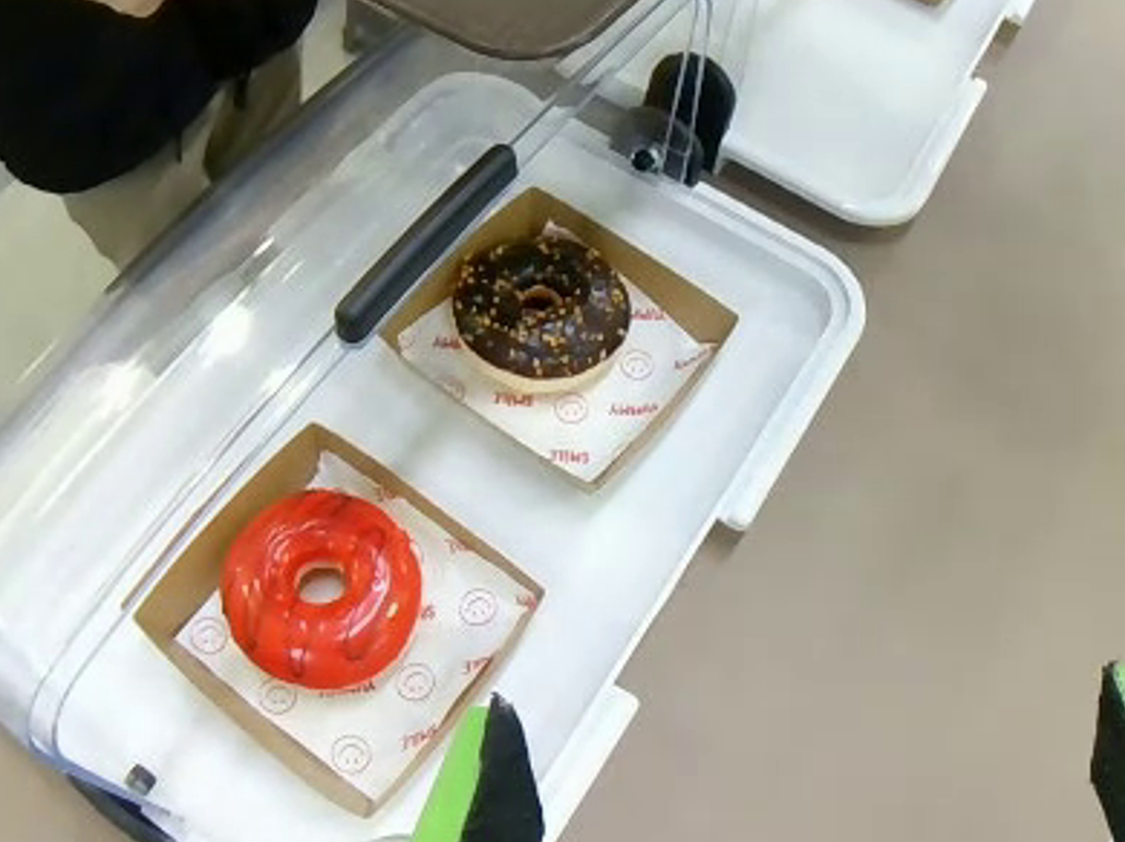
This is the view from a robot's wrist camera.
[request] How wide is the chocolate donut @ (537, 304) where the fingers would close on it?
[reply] 0.091 m
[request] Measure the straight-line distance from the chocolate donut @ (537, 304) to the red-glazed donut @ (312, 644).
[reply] 0.206 m
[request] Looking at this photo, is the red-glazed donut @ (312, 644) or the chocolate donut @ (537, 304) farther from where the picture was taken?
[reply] the chocolate donut
